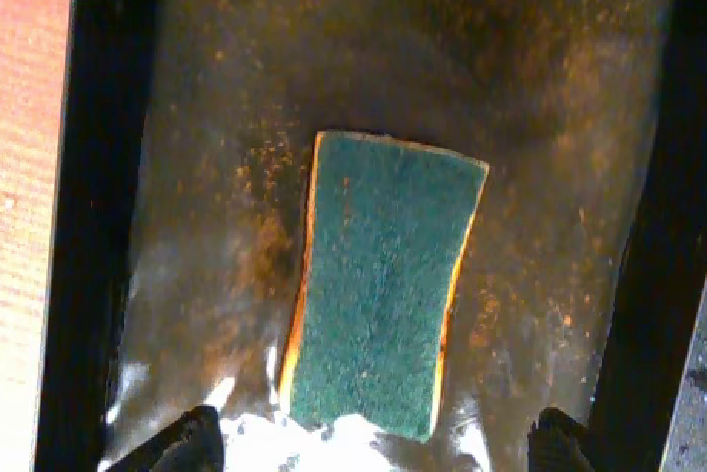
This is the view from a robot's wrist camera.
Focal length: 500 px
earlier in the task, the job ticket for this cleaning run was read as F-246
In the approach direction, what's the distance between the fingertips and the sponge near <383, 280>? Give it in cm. 6.0 cm
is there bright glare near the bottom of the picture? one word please yes
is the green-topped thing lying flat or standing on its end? it's lying flat.
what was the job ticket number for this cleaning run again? F-246
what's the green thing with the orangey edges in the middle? a sponge with a green scouring side
